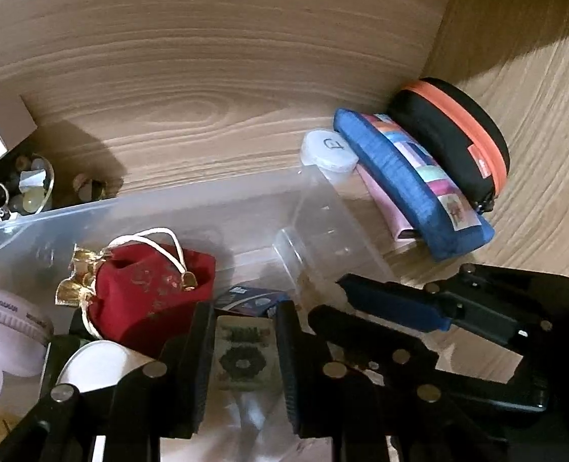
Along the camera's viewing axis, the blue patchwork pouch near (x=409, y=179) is 0.27 meters out.
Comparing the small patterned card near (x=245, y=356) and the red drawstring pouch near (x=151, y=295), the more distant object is the red drawstring pouch.
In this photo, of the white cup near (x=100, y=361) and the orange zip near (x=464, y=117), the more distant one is the orange zip.
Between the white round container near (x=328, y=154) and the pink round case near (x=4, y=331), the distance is 0.31 meters.
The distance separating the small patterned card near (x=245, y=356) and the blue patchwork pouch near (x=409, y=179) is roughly 0.22 meters.
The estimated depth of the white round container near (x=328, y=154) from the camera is 0.32 meters.
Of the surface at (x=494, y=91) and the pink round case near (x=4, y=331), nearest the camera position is the pink round case near (x=4, y=331).
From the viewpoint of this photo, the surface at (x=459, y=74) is 0.29 meters away.
